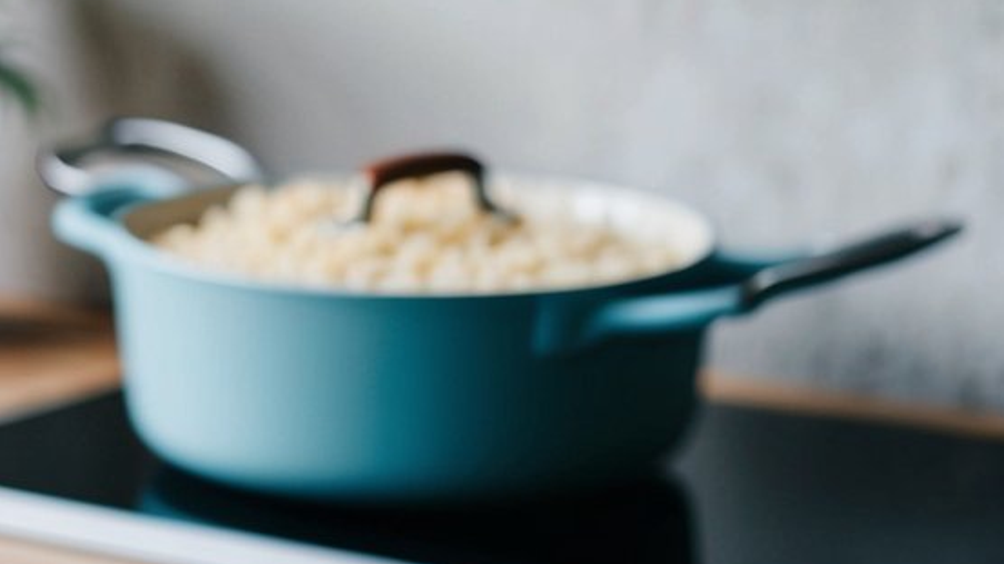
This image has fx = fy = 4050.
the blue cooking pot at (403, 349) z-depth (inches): 64.1
